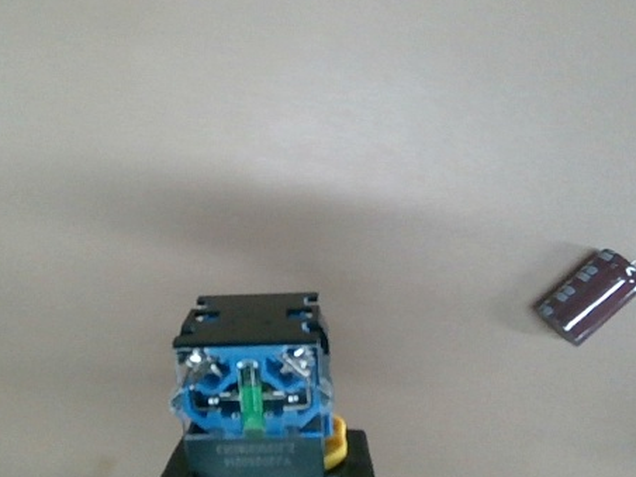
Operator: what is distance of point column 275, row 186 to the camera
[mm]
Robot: Looks like 312 mm.
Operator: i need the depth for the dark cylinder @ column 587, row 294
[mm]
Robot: Close to 297 mm.
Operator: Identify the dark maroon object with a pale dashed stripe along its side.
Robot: It looks like an electrolytic capacitor.
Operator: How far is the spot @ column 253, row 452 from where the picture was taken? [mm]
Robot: Its depth is about 126 mm.
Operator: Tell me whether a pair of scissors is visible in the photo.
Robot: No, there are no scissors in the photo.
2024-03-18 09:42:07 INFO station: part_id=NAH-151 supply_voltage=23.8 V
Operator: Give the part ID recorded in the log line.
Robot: The part ID is NAH-151.
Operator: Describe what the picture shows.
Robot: A blue and black electrical switch block with a green center and a yellow tab is at the bottom of the view, and a dark maroon capacitor lies on a plain pale surface at the right.
